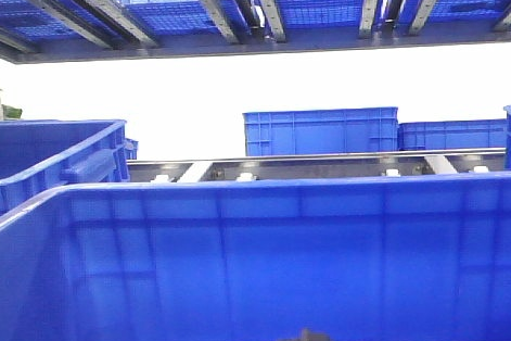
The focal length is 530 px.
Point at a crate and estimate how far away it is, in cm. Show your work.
Position in the image: (322, 131)
Endpoints: (245, 135), (398, 129)
Size in the image = sqrt((398 - 245)^2 + (135 - 129)^2) = 153 px
Physical size ≈ 42.3 cm
Depth = focal length * physical size / size in the image = 530 * 42.3 / 153 = 146.5 cm
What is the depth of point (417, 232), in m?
0.451
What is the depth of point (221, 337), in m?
0.501
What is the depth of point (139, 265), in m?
0.477
